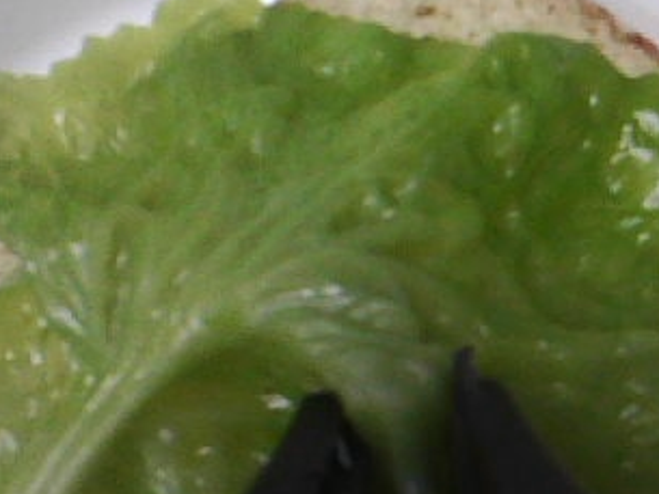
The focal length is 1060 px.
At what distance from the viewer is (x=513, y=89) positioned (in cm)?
14.6

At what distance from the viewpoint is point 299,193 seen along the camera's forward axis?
130 millimetres

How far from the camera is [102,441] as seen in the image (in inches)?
4.51

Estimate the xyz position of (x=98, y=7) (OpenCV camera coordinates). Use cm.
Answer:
(-4.1, -4.3, 19.2)

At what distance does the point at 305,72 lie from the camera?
0.151 metres

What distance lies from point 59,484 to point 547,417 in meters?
0.052

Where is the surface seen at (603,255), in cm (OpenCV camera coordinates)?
(3.7, 0.1, 14.3)

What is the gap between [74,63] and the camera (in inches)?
6.25

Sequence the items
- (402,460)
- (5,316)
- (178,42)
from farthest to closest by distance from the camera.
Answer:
1. (178,42)
2. (5,316)
3. (402,460)

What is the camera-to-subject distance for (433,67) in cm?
15.3

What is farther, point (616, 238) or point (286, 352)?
point (616, 238)

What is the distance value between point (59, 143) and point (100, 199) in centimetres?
1.5

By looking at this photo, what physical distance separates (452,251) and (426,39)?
1.74 inches

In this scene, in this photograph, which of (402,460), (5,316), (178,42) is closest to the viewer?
(402,460)

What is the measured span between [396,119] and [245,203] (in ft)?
0.079

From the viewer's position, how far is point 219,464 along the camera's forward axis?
0.115 meters

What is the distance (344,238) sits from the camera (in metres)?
0.125

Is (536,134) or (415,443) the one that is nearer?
(415,443)

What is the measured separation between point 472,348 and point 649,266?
3.9 cm

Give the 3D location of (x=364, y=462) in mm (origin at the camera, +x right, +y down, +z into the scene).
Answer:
(3, 21, 106)

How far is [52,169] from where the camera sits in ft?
0.465

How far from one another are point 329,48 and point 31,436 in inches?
2.68

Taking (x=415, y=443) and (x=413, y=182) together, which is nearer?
(x=415, y=443)
